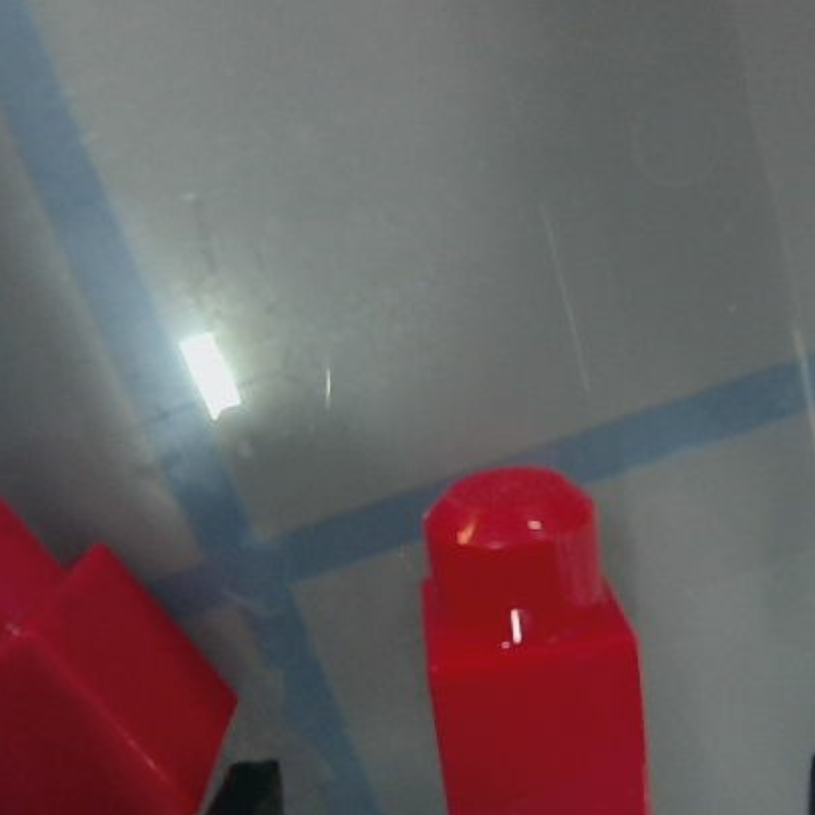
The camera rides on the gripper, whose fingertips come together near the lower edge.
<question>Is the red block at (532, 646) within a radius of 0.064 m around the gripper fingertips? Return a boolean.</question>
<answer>true</answer>
